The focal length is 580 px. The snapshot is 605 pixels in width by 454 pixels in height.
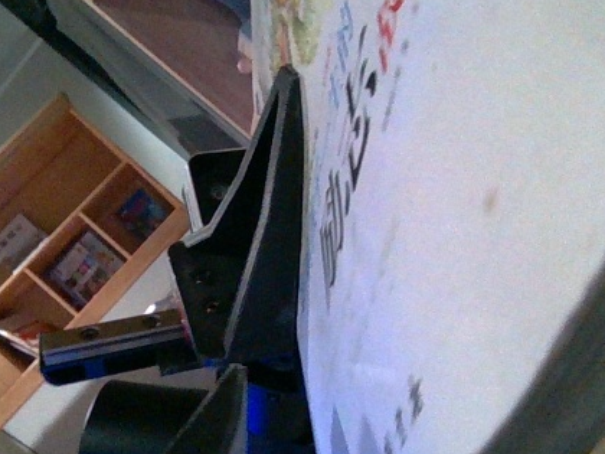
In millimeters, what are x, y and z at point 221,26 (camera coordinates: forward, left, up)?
(883, 125, 304)

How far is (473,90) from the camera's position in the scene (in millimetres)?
76

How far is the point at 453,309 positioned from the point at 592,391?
0.020 m

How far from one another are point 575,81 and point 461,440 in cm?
4.3

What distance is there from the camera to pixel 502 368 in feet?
0.212

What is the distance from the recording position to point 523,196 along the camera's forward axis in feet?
0.210

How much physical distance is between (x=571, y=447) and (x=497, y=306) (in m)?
0.017

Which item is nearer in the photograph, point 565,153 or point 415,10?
point 565,153

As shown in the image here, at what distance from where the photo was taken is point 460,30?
0.080 meters

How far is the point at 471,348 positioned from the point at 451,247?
0.047 feet

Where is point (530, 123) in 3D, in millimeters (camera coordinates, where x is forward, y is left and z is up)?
(64, -25, 11)

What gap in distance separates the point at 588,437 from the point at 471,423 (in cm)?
1.2

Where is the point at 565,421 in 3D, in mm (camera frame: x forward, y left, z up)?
(62, -28, -21)

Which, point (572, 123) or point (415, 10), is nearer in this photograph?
point (572, 123)

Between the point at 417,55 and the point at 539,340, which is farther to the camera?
the point at 417,55

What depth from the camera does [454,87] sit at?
8.1 cm

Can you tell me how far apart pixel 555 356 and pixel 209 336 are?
15.4 centimetres

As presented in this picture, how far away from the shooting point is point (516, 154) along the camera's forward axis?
0.217ft

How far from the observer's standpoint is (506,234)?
6.6cm

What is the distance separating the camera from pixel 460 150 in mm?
79

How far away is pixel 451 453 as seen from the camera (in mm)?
72
